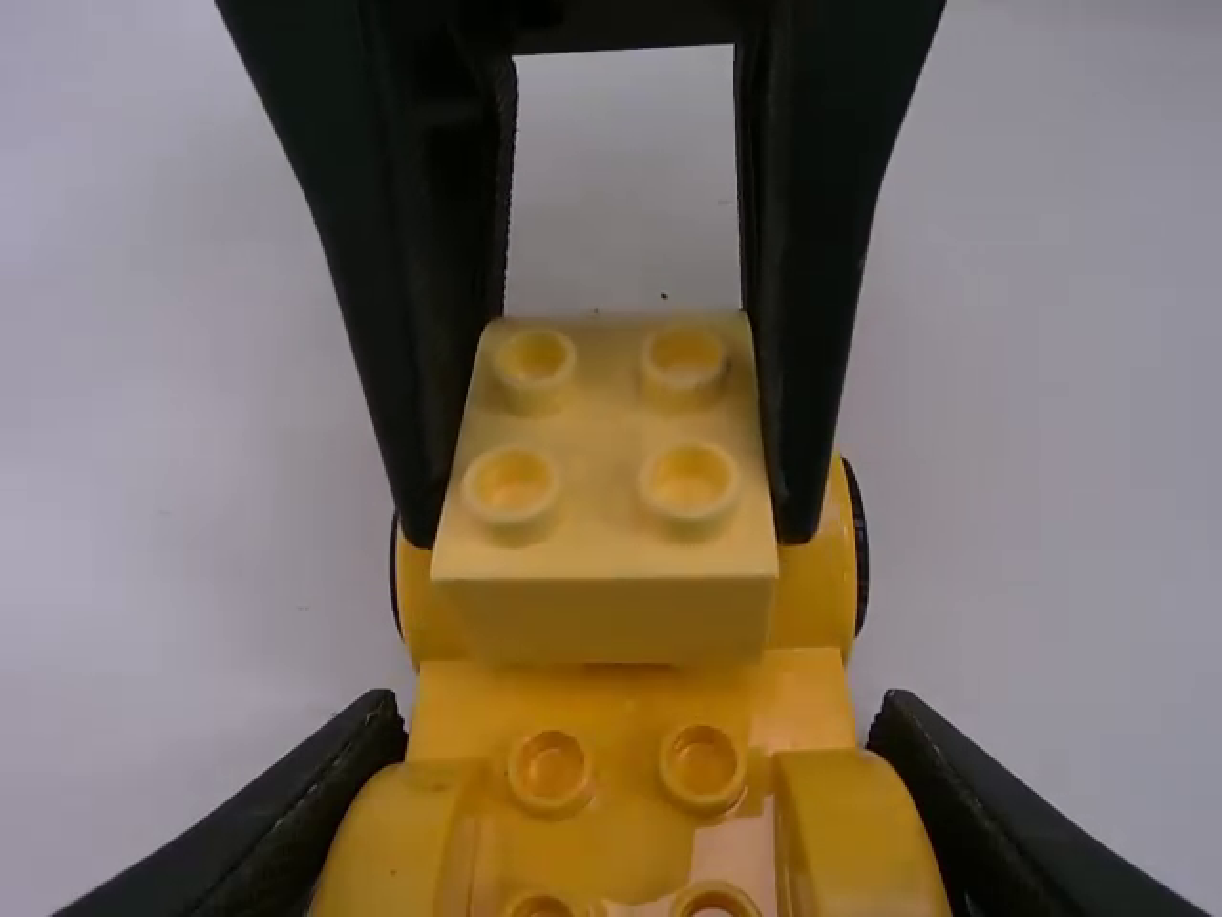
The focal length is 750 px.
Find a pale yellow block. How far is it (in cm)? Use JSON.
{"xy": [606, 608], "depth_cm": 7.7}
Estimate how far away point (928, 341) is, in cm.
14.9
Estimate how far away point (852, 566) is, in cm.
9.1
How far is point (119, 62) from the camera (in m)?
0.248
